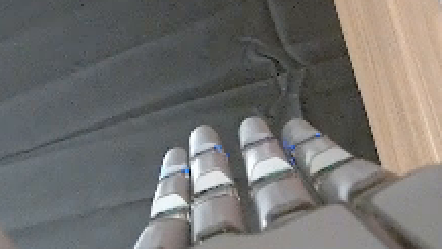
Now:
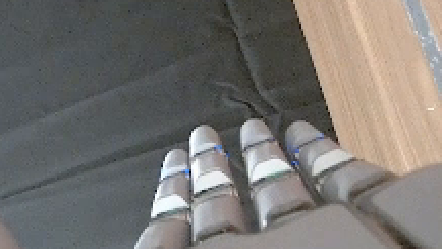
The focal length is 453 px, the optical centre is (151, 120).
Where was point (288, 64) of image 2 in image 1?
[314, 19]
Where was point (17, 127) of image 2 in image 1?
[52, 81]
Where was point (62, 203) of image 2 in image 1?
[95, 151]
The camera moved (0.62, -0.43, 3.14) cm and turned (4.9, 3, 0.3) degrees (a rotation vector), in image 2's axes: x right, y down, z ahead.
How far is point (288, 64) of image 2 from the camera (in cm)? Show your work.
Same point in image 1: (314, 19)
Lens distortion: small, but non-square pixels can throw off triangulation
Estimated depth ~ 57.8 cm
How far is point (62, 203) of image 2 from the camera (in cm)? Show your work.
Same point in image 1: (95, 151)
Lens distortion: small, but non-square pixels can throw off triangulation
Estimated depth ~ 59.6 cm
